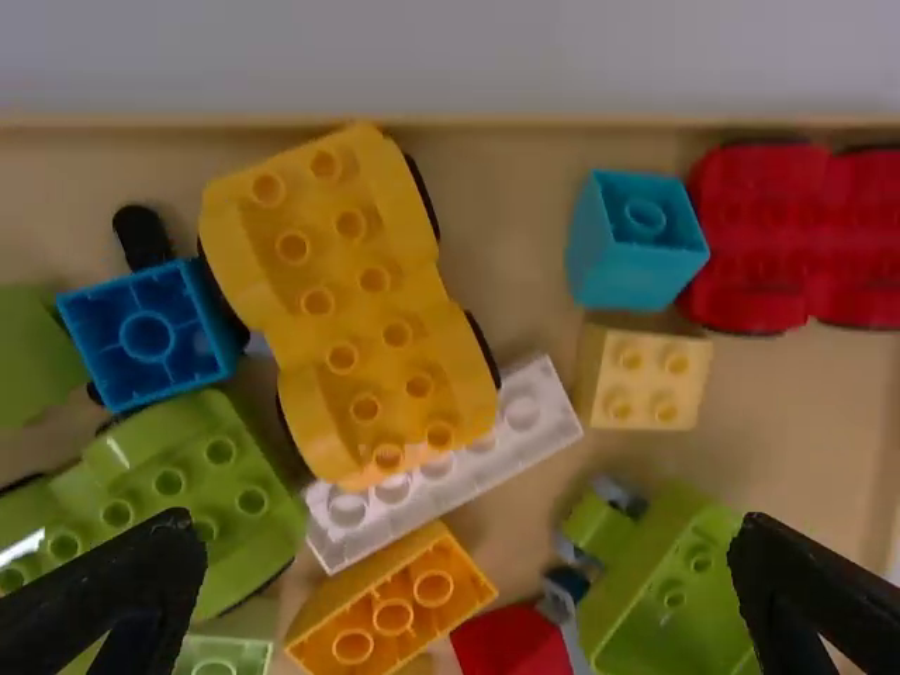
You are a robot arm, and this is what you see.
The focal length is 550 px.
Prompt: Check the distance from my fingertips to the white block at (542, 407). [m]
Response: 0.092

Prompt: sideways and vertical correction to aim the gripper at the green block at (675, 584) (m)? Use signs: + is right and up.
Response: (+0.078, -0.095)

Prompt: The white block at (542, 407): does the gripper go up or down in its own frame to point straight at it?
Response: down

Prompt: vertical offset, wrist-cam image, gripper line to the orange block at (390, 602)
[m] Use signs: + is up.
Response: -0.082

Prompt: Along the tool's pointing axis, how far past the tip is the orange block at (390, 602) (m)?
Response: 0.053

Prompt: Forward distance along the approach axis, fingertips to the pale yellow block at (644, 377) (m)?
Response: 0.088

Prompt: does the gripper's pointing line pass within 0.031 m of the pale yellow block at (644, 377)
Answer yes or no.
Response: no

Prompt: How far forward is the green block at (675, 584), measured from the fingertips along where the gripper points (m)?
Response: 0.071

